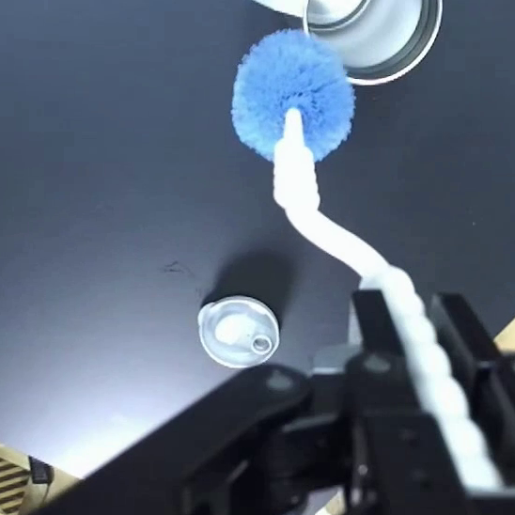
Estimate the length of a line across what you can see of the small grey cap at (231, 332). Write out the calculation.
Physical span ~ 8.8 cm
Edge pixels: (200, 338), (278, 325)
Span in the image = sqrt((278 - 200)**2 + (338 - 325)**2) = 79 px
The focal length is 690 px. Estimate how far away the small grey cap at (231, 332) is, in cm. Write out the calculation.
Distance from the camera = focal length * physical span / span in the image = 690 * 8.8 / 79 = 76.9 cm
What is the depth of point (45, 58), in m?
0.63
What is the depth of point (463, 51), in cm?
66.0
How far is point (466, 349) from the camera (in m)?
0.14
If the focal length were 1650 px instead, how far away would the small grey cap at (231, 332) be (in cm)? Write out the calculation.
Distance from the camera = focal length * physical span / span in the image = 1650 * 8.8 / 79 = 183.8 cm
